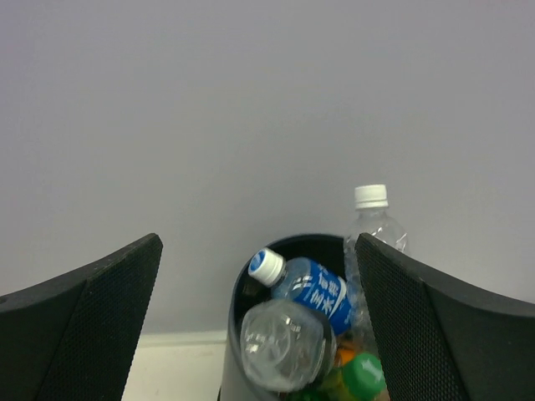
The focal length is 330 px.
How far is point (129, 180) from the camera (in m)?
0.370
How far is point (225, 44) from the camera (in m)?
0.306
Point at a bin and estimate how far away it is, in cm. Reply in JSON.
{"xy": [322, 248], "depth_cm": 41.9}
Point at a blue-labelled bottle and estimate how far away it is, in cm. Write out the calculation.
Location: (299, 280)
Edge pixels: (255, 256), (351, 314)
Apparent size = √((351 − 255)² + (314 − 256)²) = 112 px
Real size ≈ 10.7 cm
Depth = focal length × real size ÷ apparent size = 330 × 10.7 ÷ 112 = 31.5 cm
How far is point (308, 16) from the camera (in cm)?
30.3
